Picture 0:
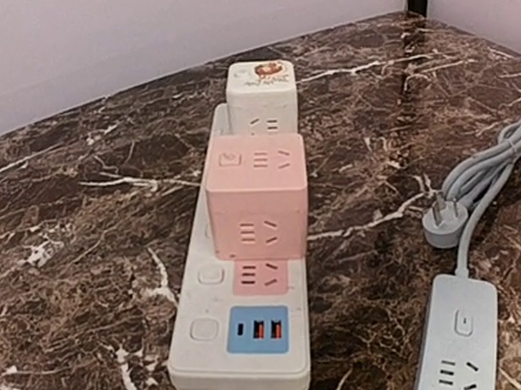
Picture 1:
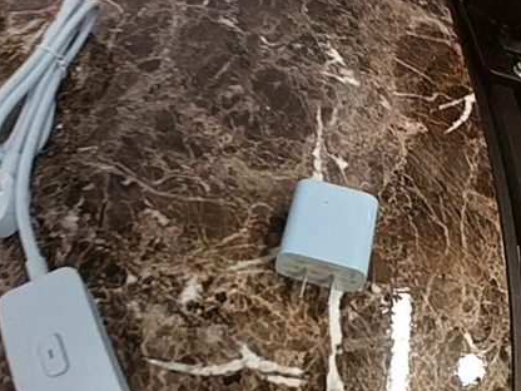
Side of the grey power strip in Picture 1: left.
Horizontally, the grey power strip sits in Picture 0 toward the right.
